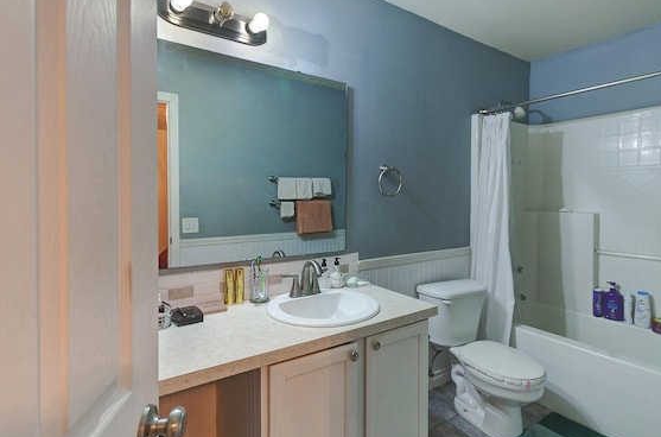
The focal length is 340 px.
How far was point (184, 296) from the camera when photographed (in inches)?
56.3

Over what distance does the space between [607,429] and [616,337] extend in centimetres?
72

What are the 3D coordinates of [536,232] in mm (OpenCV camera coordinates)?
(1684, 115, 2747)

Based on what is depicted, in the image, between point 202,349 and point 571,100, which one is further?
point 571,100

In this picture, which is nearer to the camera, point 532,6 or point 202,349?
point 202,349

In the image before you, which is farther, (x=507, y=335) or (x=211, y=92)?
(x=507, y=335)

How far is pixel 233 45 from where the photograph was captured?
1.54 metres

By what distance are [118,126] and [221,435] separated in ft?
4.75

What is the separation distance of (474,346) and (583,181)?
5.25 feet

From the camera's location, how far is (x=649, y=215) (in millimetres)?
2216

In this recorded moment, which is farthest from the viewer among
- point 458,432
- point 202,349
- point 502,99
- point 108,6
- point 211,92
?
point 502,99

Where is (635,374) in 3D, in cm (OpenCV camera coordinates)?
(155, 80, 168)

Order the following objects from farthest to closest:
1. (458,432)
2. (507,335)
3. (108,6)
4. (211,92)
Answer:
(507,335), (458,432), (211,92), (108,6)

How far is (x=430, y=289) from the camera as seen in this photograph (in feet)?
6.83

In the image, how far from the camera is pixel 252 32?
5.09ft

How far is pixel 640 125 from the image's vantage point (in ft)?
7.44

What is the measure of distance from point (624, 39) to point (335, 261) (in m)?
2.55

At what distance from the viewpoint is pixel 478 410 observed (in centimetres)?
193

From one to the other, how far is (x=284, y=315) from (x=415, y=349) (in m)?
0.58

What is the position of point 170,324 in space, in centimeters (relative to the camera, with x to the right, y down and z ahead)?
(-59, 39, 127)

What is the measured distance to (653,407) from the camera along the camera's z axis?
64.0 inches

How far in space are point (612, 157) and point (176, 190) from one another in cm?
283

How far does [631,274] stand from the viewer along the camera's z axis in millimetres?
2294
